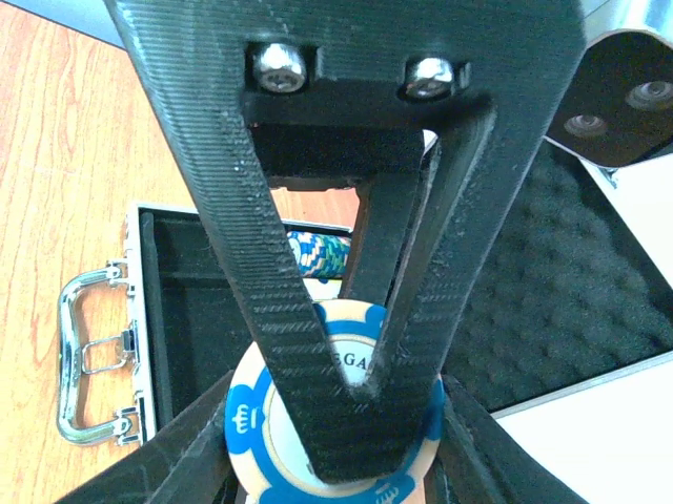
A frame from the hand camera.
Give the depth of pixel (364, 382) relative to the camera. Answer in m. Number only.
0.071

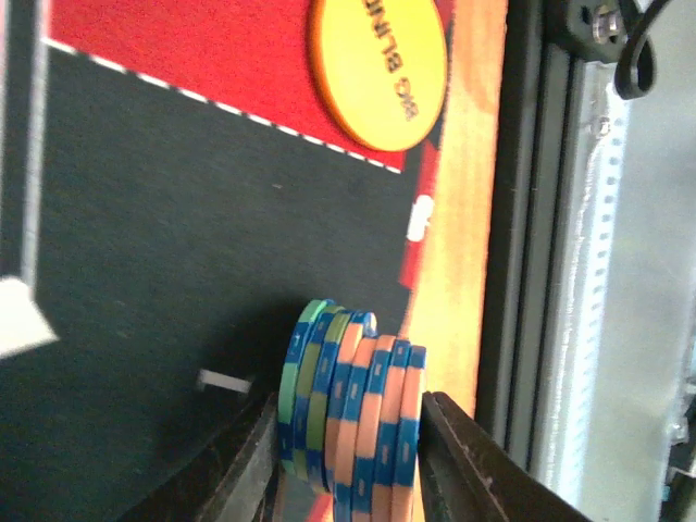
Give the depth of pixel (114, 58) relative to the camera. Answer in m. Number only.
0.073

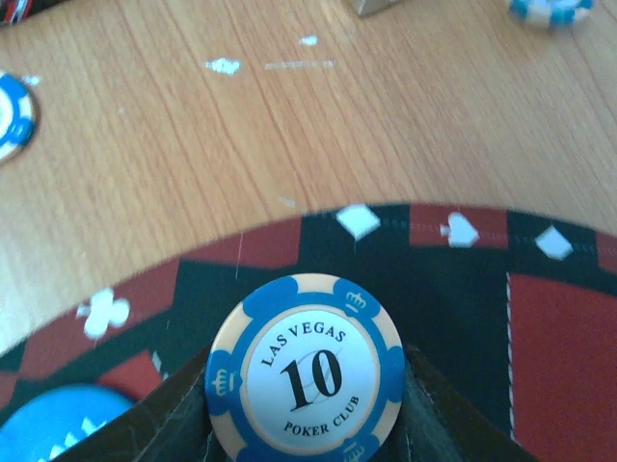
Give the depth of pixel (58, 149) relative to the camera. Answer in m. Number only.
0.135

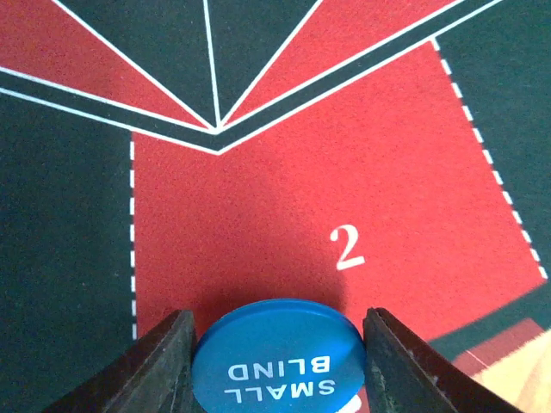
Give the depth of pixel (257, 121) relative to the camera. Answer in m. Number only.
0.093

